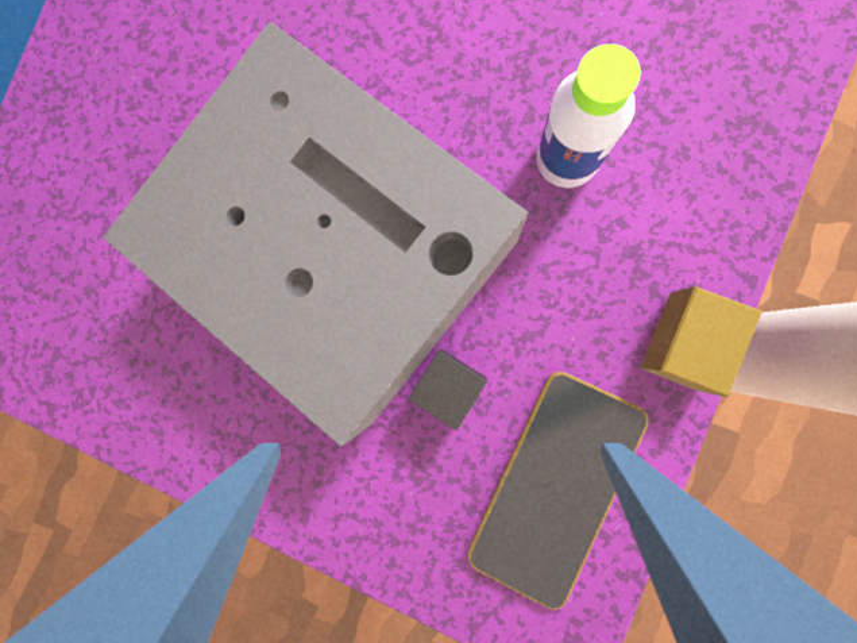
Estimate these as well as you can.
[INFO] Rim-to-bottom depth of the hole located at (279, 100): 5 mm
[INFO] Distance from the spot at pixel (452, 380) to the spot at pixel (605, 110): 172 mm
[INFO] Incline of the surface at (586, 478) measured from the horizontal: 0°
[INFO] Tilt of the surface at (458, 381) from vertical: 90°
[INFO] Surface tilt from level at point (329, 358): 0°
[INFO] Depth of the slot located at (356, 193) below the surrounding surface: 14 mm
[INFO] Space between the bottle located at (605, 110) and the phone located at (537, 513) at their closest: 131 mm
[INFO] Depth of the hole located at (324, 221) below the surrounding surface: 8 mm
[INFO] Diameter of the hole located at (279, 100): 12 mm
